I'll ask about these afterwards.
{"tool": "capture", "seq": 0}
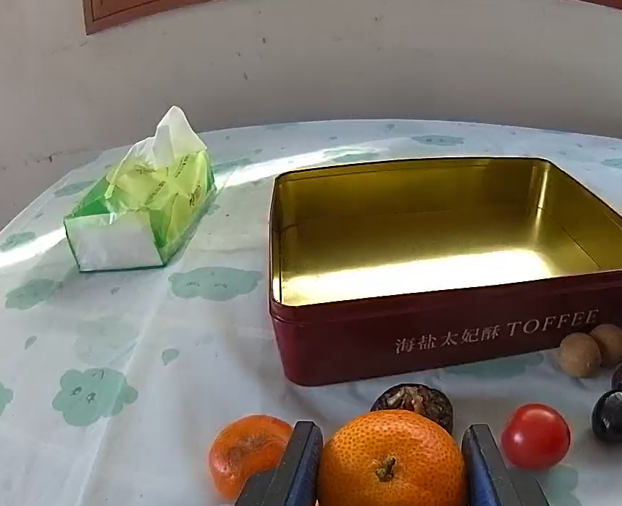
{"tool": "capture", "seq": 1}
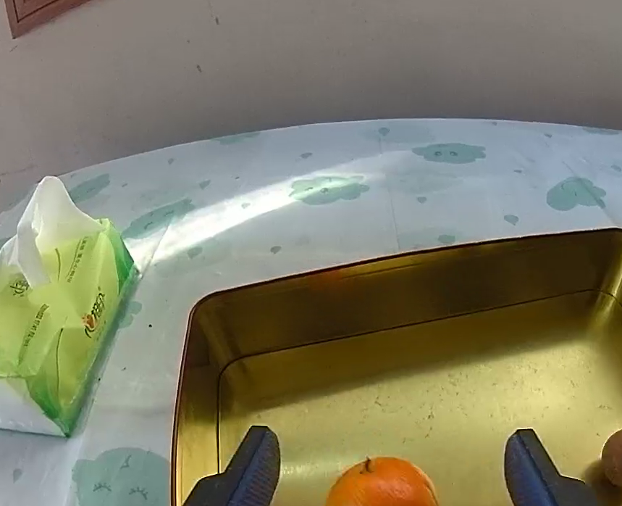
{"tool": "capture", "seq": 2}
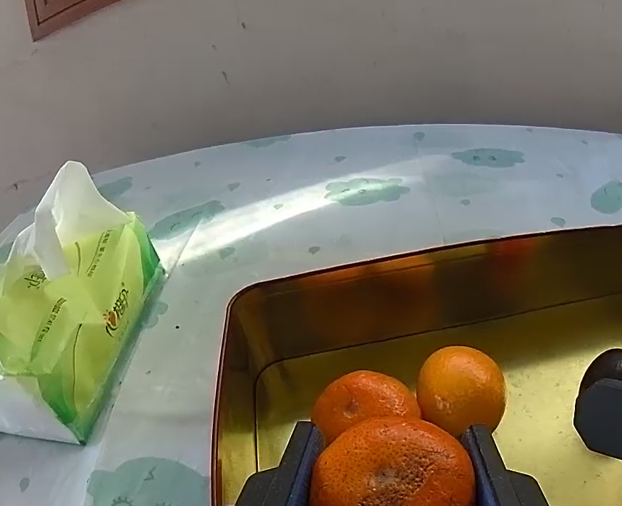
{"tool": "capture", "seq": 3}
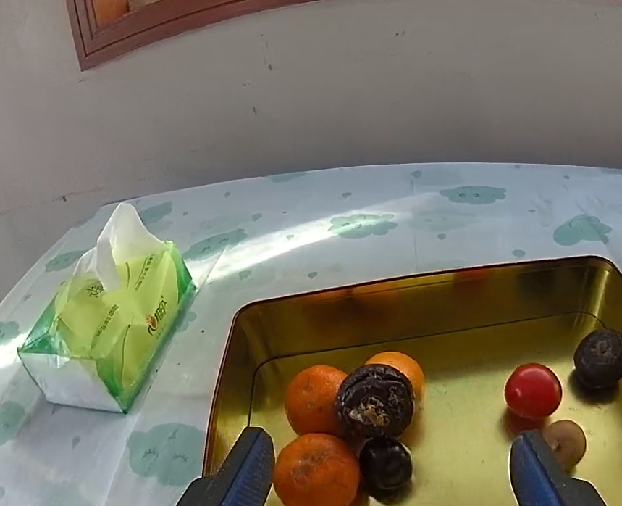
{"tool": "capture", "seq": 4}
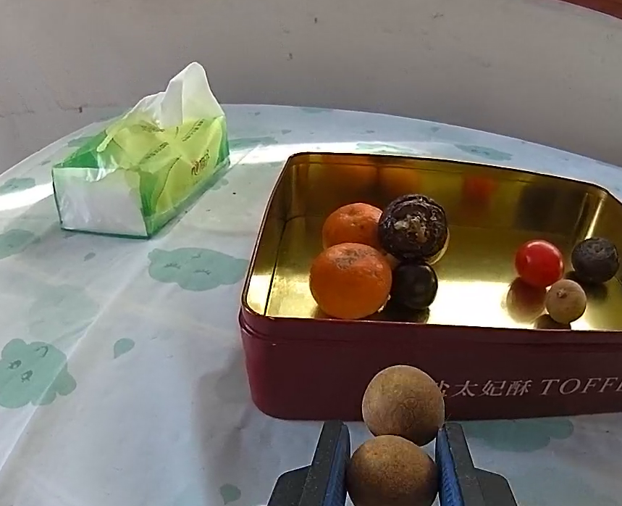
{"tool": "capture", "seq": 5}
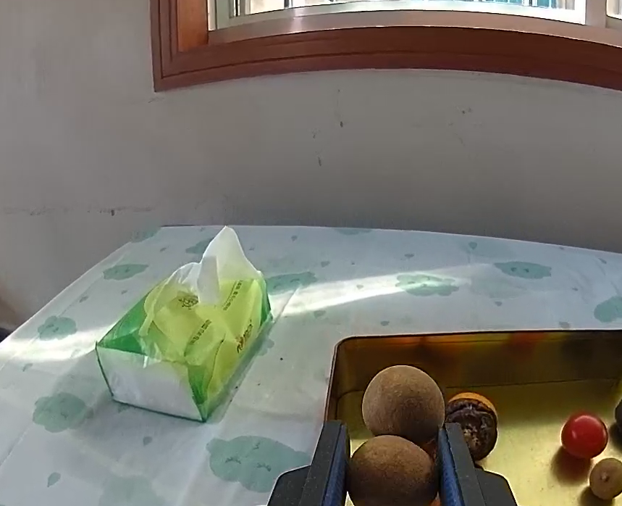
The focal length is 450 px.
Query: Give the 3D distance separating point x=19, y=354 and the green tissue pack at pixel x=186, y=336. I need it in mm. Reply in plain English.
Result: Roughly 251 mm.
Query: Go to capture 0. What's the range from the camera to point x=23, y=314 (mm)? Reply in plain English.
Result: Close to 318 mm.
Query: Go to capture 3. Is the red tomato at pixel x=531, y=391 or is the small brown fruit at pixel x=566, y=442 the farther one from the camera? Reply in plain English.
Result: The farther one is the red tomato.
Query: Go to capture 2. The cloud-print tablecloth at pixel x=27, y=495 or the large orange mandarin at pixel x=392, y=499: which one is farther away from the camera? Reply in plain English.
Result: The cloud-print tablecloth sits farther back.
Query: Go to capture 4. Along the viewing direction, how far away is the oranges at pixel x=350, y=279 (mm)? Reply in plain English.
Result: Maybe 211 mm.
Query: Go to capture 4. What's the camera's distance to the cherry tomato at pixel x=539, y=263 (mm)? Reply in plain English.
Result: Roughly 241 mm.
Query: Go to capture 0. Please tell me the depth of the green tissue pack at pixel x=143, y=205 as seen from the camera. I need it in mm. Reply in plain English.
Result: Looks like 334 mm.
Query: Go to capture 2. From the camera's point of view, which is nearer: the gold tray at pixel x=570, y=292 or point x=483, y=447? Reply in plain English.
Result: Point x=483, y=447, it seems.
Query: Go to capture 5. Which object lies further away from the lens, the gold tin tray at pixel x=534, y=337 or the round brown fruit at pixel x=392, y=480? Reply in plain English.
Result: It's the gold tin tray.
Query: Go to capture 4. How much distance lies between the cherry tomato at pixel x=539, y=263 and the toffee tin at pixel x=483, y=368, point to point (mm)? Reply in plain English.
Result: Looks like 119 mm.
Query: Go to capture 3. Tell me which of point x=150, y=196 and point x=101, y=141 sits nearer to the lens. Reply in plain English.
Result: The nearer one is point x=150, y=196.
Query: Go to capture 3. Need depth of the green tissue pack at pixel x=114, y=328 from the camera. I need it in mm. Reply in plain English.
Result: Approximately 280 mm.
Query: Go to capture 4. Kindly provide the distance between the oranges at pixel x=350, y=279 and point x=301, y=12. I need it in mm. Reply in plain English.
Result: About 612 mm apart.
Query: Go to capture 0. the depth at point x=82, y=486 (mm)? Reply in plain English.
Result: Maybe 183 mm.
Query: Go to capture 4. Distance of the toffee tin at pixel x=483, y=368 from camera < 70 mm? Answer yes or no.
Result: No.
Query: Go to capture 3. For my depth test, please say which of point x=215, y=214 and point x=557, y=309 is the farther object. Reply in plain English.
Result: Point x=215, y=214 lies farther out.
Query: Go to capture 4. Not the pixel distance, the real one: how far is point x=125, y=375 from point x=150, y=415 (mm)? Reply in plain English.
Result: About 30 mm, straight-line.
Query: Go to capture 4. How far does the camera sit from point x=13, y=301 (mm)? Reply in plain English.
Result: Looks like 243 mm.
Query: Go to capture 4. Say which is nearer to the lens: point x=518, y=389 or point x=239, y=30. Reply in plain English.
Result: It looks like point x=518, y=389 is nearer.
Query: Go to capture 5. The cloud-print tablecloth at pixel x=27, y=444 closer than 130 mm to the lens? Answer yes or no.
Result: No.
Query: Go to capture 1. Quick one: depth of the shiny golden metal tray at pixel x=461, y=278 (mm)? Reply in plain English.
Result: Close to 218 mm.
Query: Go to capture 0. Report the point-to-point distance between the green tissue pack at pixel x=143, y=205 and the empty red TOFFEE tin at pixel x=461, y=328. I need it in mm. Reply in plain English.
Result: It comes to 253 mm.
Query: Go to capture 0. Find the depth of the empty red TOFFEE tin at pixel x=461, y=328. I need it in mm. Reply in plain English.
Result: Maybe 215 mm.
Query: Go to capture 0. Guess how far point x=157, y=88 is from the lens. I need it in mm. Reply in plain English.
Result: The depth is 790 mm.
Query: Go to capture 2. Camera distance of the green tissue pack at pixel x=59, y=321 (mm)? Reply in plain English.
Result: The camera is 197 mm from the green tissue pack at pixel x=59, y=321.
